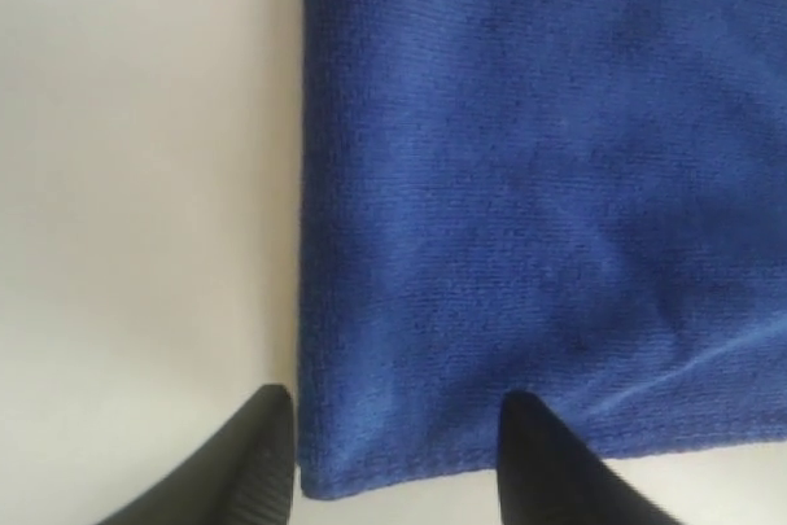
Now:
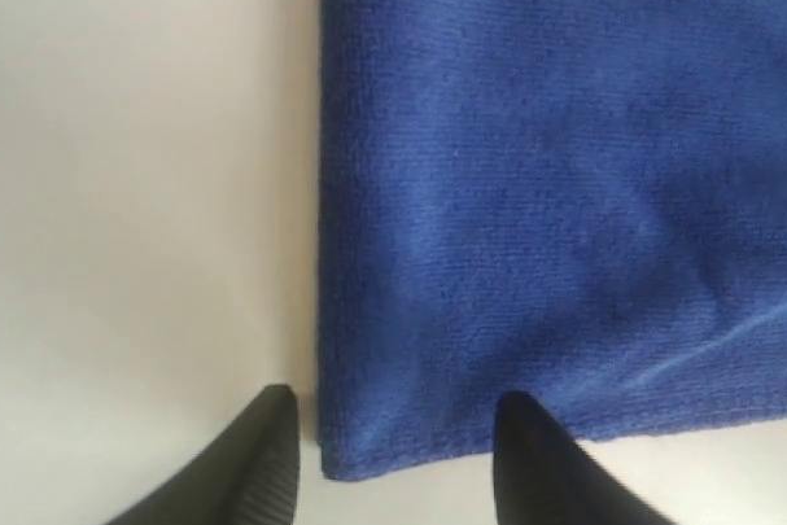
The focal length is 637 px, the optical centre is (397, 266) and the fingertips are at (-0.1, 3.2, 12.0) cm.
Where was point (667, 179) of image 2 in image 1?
[628, 219]
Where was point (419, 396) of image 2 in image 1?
[394, 419]
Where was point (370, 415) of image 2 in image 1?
[346, 438]
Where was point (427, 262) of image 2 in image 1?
[401, 295]
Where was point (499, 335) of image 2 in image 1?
[470, 363]
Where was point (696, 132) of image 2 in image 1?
[656, 176]
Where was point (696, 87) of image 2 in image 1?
[657, 134]
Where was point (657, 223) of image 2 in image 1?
[620, 260]
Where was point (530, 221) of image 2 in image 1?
[499, 257]
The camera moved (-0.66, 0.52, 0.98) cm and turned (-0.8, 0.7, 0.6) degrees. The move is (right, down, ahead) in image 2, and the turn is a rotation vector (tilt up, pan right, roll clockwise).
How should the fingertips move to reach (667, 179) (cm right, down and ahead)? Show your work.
Same point in image 1: (628, 219)
Lens distortion: small
With the camera's turn undone = (628, 219) rotated by (0.8, -0.7, -0.6) degrees = (619, 208)
Disparity in x = 619 - 667 = -48 px
Pixels from centre = 619 - 397 = 222 px
Depth = (focal length × move right - pixels from centre × move ahead) / disparity = (637 × (-0.66) - 222 × 0.98) / (-48) = (-420.42 - 217.56) / (-48) = -637.98 / (-48) = 13.3 cm
Right of the camera = (x - centre x) × depth / focal length = (667 - 397) × 13.3 / 637 = 5.6 cm
Down from the camera = (y - centre y) × depth / focal length = (179 - 266) × 13.3 / 637 = -1.8 cm
From the fingertips = (right, down, depth) - fingertips = (5.6, -1.8, 13.3) - (-0.1, 3.2, 12.0) = (5.7, -5.0, 1.3) cm
Would closing now pinch that exact spot? no
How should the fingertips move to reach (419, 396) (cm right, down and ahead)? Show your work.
Same point in image 1: (394, 419)
Lens distortion: small
With the camera's turn undone = (394, 419) rotated by (0.8, -0.7, -0.6) degrees = (388, 410)
Disparity in x = 388 - 419 = -31 px
Pixels from centre = 388 - 397 = -9 px
Depth = (focal length × move right - pixels from centre × move ahead) / disparity = (637 × (-0.66) - (-9) × 0.98) / (-31) = (-420.42 - (-8.82)) / (-31) = -411.6 / (-31) = 13.3 cm
Right of the camera = (x - centre x) × depth / focal length = (419 - 397) × 13.3 / 637 = 0.5 cm
Down from the camera = (y - centre y) × depth / focal length = (396 - 266) × 13.3 / 637 = 2.7 cm
From the fingertips = (right, down, depth) - fingertips = (0.5, 2.7, 13.3) - (-0.1, 3.2, 12.0) = (0.6, -0.5, 1.3) cm
Would closing now pinch that exact spot? maybe
